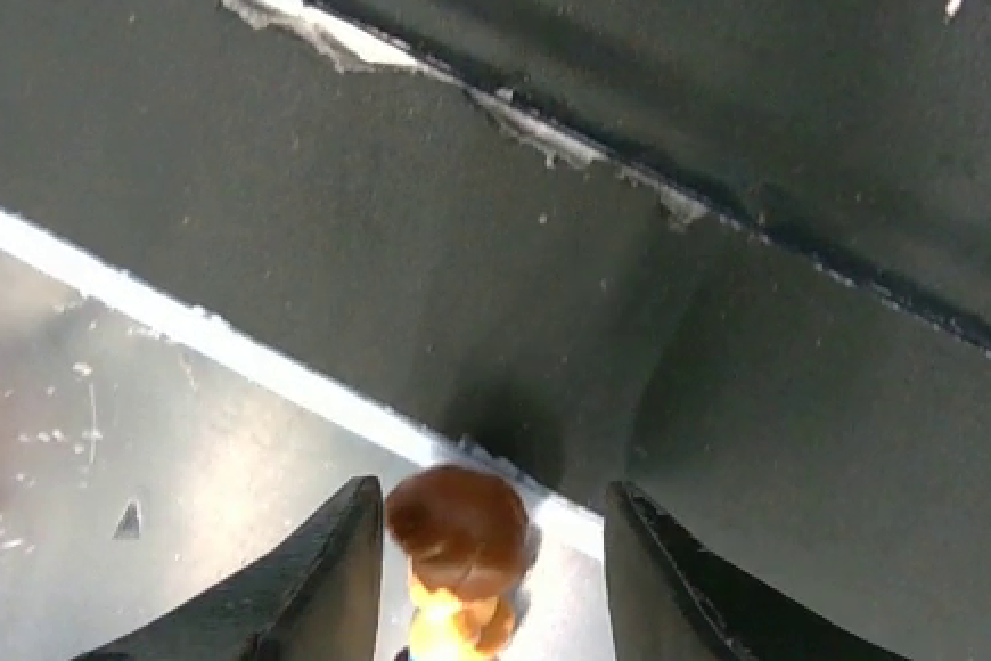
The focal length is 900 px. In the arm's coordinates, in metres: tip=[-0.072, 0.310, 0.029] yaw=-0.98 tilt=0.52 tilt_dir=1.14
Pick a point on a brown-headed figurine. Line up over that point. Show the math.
Brown-headed figurine: at (461, 525)
Going straight down, the gripper lands at: (492, 504)
Offset right in the picture ≈ -0.004 m
Offset up in the picture ≈ -0.002 m
Picture right, in the arm's axes = (cos(yaw), sin(yaw)) = (cos(-0.98), sin(-0.98)) = (0.557, -0.830)
Picture up, in the arm's axes = (-sin(yaw), cos(yaw)) = (0.830, 0.557)
Move = offset right × picture right + offset up × picture up = -0.004 × (0.557, -0.830) + (-0.002) × (0.830, 0.557) = (-0.004, 0.002) m
Goal = tip + move = (-0.072, 0.310) + (-0.004, 0.002) = (-0.076, 0.312) m
Length of the move = √((-0.004)² + 0.002²) = 0.004 m
Lined up already (within 0.02 m)? 0.004 < 0.02, so yes
